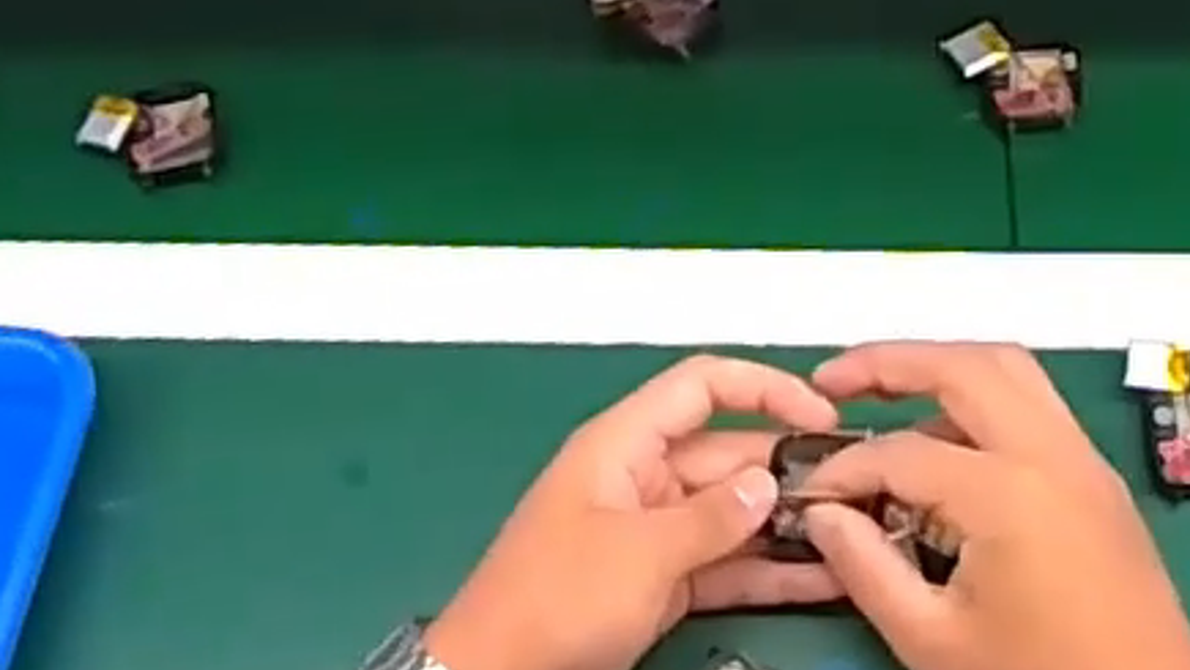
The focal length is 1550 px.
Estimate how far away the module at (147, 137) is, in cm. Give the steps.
Edges: (76, 145), (218, 134)
Real size ~ 5.7 cm
Size in pixels = sqrt((218 - 76)**2 + (145 - 134)**2) = 142 px
Distance = focal length * real size / size in pixels = 1550 * 5.7 / 142 = 62.2 cm
